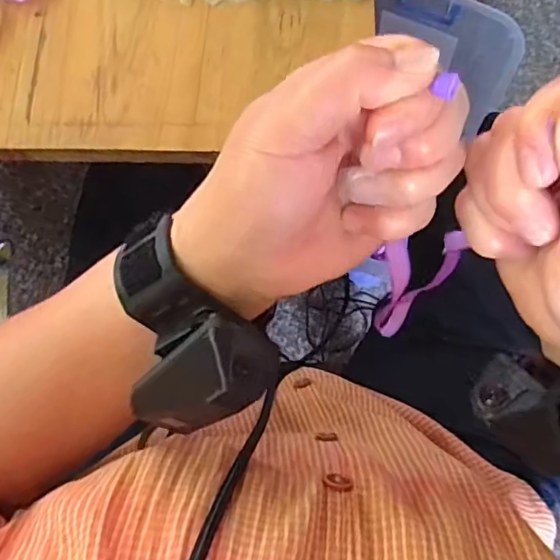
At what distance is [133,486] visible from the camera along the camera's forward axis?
24.5 centimetres

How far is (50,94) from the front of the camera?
331 mm

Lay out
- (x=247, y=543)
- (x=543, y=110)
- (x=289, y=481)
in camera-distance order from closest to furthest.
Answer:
1. (x=543, y=110)
2. (x=247, y=543)
3. (x=289, y=481)

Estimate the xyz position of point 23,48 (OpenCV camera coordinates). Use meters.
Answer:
(-0.156, -0.141, 0.340)

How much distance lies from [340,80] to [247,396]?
12.0 cm

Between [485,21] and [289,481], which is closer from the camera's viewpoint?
[289,481]

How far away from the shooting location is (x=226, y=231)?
0.686 ft

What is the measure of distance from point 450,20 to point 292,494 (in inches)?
33.53

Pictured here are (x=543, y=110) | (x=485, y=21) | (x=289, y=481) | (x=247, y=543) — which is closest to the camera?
(x=543, y=110)

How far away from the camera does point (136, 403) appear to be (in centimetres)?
25.0

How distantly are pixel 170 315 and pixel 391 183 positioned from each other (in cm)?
10.6

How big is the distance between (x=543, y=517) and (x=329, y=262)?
0.31 meters

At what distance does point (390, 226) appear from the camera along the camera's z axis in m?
0.22

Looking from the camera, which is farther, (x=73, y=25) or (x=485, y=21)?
(x=485, y=21)

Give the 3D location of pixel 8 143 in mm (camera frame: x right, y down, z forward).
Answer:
(-157, -79, 328)

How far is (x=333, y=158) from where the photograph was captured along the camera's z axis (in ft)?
0.67

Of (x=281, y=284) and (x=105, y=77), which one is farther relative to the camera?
(x=105, y=77)

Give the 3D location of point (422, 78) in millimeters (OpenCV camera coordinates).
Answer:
(47, -67, 181)

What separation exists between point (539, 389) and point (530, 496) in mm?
219

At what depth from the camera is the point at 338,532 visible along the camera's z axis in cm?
23.3

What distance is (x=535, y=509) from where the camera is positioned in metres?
0.41

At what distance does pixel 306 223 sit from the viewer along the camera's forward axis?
21.2 centimetres

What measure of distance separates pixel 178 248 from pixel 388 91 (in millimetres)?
101
